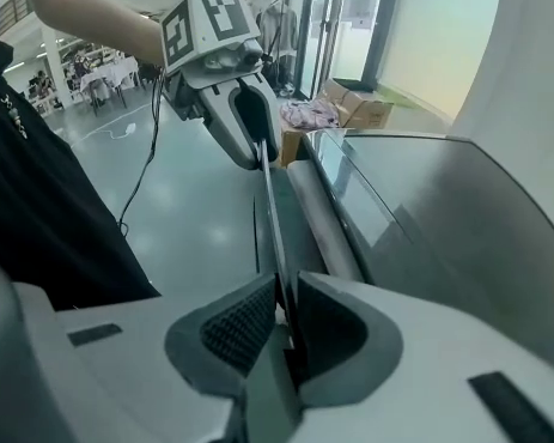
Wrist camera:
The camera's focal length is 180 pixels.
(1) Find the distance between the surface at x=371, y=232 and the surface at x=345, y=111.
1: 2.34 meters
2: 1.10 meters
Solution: 2
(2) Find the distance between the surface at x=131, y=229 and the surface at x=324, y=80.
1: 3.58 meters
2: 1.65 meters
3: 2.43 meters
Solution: 3
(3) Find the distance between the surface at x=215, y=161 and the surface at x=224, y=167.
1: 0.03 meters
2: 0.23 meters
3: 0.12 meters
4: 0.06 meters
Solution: 3
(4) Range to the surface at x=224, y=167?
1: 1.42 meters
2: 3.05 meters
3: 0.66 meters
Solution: 1
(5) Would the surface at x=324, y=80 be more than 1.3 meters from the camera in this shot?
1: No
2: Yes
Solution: 2
